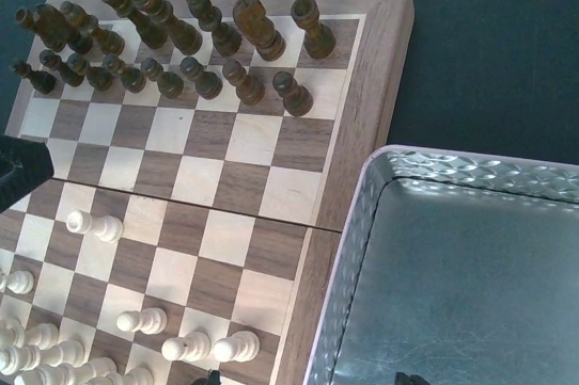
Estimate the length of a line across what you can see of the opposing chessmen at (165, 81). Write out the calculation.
Physical size: about 2.8 cm
Edges: (141, 65), (181, 92)
Size in pixels = sqrt((181 - 141)^2 + (92 - 65)^2) = 48 px
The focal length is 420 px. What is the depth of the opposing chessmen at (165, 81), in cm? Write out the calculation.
Depth = focal length * physical size / size in pixels = 420 * 2.8 / 48 = 24.5 cm
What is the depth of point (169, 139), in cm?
26.0
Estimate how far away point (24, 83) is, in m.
0.322
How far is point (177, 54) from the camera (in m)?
0.269
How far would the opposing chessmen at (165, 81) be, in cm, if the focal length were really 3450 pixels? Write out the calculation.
Depth = focal length * physical size / size in pixels = 3450 * 2.8 / 48 = 201.2 cm
